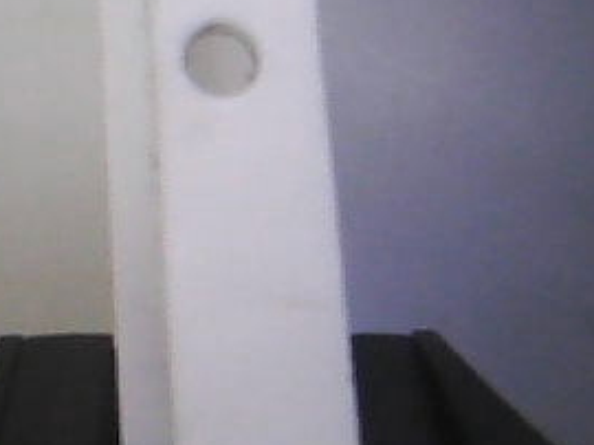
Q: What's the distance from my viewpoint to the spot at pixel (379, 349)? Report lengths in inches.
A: Approximately 4.3 inches.
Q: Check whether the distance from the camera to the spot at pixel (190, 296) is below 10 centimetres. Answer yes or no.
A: Yes.
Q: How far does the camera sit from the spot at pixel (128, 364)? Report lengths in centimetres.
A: Roughly 10.2 centimetres.
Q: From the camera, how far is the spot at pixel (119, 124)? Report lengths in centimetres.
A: Its depth is about 9.7 centimetres.
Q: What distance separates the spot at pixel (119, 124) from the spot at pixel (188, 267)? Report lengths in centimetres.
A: About 1.8 centimetres, straight-line.
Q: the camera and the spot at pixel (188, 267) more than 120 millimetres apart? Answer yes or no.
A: No.
